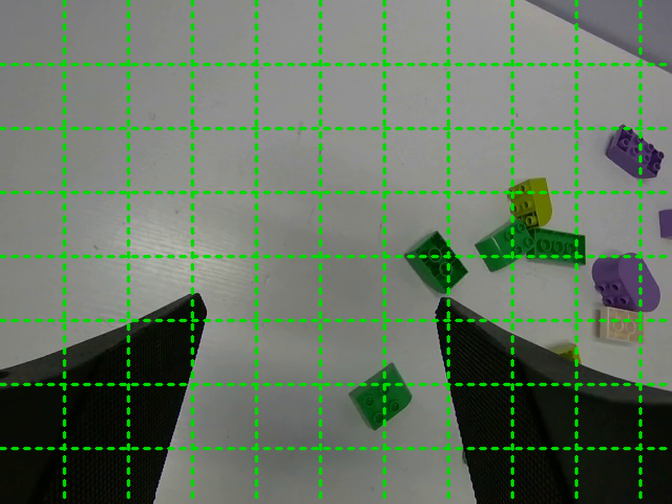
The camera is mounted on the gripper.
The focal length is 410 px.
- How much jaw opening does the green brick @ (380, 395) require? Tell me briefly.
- About 0.045 m, judging by the image.
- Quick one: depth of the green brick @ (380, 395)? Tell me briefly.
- Roughly 0.332 m from the viewpoint.
